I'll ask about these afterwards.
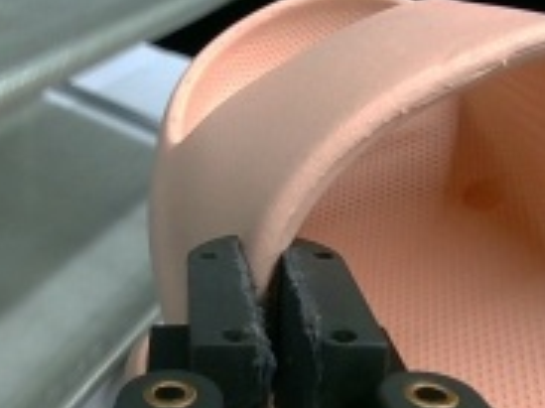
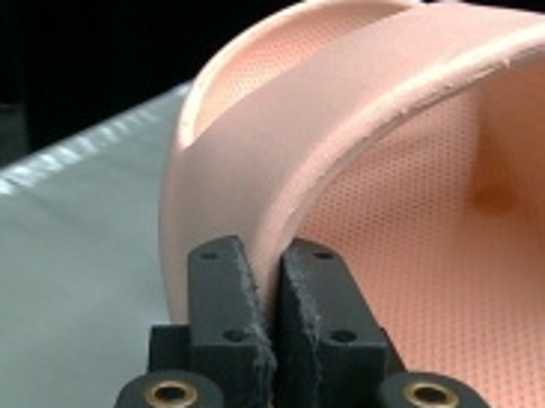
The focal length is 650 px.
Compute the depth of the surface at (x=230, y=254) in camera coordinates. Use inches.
4.0 in.
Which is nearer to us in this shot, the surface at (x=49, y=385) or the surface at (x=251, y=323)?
The surface at (x=251, y=323).
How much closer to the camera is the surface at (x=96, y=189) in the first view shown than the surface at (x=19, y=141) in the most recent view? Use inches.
72.5 in.
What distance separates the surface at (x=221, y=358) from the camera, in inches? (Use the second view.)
3.0 in.
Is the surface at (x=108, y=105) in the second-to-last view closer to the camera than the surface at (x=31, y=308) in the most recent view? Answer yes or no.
No.
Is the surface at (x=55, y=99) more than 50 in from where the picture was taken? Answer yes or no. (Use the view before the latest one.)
No.
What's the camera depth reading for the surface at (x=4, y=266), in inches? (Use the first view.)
15.3 in.
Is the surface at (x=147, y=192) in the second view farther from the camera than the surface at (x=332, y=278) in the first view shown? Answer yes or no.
Yes.
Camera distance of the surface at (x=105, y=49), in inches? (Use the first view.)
9.0 in.
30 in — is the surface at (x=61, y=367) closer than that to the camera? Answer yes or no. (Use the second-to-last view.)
Yes.
